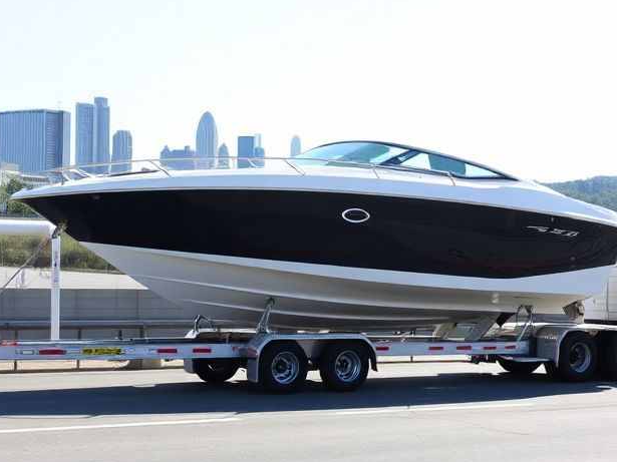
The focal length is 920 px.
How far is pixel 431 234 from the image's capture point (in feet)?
44.4

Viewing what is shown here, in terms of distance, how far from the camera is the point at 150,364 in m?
17.0

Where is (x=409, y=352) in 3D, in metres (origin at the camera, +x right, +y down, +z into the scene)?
(1.50, 1.79, 13.62)

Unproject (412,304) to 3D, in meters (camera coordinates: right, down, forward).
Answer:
(1.61, 1.13, 14.25)

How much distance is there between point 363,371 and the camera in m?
13.2

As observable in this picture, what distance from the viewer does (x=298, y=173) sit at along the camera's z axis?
42.2 ft

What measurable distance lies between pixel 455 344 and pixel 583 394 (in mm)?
2026

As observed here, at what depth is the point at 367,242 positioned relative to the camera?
1321 cm

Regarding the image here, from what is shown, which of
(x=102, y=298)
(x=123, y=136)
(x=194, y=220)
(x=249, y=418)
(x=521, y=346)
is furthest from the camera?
(x=123, y=136)

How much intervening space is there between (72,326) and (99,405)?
839cm

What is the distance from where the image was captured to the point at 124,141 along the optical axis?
7586 centimetres

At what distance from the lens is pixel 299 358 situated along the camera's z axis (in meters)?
12.7

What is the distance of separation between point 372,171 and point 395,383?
11.6ft

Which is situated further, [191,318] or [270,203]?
[191,318]

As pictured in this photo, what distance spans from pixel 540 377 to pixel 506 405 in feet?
14.6

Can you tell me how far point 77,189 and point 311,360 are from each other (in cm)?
397

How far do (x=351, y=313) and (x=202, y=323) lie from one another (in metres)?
2.33

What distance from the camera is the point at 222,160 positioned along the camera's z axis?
12.8m

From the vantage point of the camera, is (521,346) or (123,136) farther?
(123,136)

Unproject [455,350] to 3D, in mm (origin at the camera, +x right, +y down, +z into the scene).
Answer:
(2276, 1843, 14214)

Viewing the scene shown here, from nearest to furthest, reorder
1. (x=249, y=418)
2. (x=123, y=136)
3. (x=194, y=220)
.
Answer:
(x=249, y=418)
(x=194, y=220)
(x=123, y=136)

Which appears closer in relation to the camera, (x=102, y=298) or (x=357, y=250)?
(x=357, y=250)

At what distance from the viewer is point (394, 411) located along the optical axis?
11269mm
